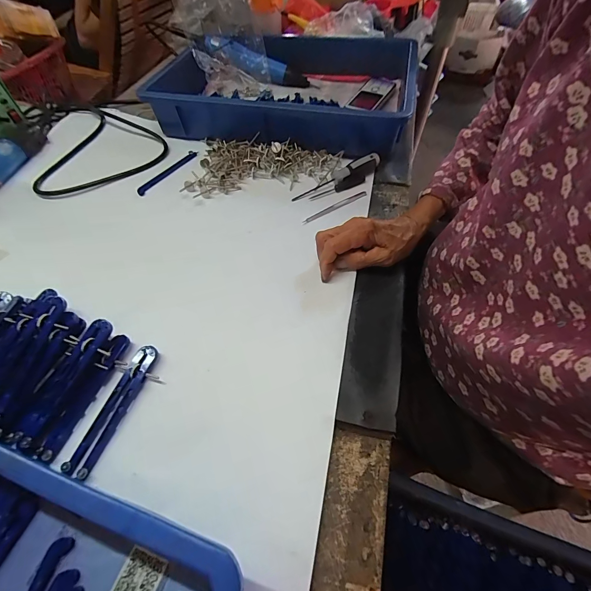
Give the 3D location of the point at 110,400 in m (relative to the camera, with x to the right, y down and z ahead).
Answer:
(-0.173, 0.098, 0.300)

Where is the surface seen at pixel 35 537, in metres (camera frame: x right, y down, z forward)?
(-0.190, 0.176, 0.234)

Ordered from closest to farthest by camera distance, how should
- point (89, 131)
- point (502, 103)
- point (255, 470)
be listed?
point (255, 470)
point (502, 103)
point (89, 131)

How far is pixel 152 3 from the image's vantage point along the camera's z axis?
1226 millimetres

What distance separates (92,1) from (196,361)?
1.714m

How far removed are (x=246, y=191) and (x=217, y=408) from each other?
0.327 metres

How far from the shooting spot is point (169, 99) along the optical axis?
1.674 feet

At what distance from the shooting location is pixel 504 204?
240 mm

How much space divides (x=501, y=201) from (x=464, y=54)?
8.648 ft

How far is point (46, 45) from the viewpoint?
85.7 centimetres

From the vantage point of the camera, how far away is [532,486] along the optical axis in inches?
13.57

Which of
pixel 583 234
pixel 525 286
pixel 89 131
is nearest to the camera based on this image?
pixel 583 234

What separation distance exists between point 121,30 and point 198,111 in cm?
107.4

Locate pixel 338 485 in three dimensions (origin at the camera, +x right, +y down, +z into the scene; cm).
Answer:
(3.4, 15.2, 25.7)

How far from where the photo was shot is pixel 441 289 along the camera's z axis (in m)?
0.349

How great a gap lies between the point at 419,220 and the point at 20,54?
111.1 cm

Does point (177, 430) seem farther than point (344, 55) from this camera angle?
No

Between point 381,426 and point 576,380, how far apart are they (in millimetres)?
145

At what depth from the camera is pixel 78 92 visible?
3.305 ft

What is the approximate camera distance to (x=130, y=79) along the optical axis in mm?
1396

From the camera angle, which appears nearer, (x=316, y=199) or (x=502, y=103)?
(x=502, y=103)

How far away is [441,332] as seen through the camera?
32.1 centimetres

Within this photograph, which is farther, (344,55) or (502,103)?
(344,55)
